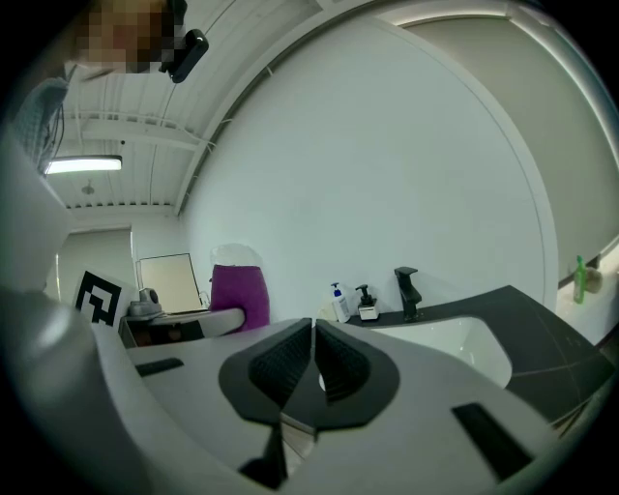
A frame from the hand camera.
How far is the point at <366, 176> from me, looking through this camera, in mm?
About 560 millimetres
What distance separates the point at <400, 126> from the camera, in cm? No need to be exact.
About 45 centimetres
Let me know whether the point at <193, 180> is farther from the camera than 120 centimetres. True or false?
True
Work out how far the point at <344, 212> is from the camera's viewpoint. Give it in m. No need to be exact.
About 0.63 metres
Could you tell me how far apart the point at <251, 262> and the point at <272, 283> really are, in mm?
About 251 millimetres
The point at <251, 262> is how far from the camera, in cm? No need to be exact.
About 106 centimetres
